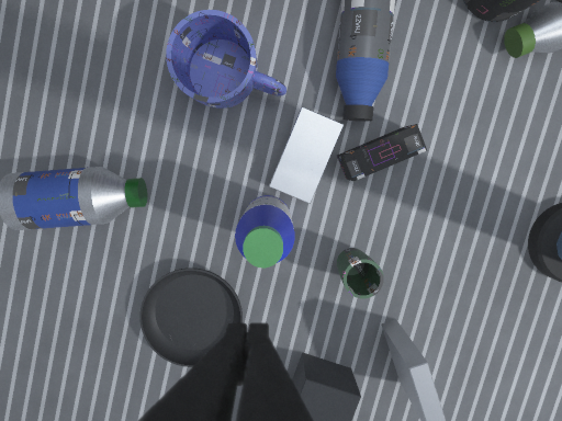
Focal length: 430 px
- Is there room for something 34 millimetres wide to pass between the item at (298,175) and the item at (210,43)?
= no
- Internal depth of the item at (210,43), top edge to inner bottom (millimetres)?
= 69
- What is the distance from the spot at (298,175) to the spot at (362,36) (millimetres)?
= 146
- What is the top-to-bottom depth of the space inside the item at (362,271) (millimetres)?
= 63
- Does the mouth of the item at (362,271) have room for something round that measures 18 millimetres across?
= yes
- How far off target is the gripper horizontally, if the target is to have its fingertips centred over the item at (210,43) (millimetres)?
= 156
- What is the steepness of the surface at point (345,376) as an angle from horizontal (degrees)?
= 90
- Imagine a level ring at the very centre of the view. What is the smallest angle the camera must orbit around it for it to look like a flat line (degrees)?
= 83
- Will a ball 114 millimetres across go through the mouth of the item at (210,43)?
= no
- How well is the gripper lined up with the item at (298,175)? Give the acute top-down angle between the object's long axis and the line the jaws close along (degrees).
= 67
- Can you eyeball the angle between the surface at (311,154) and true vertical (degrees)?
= 90
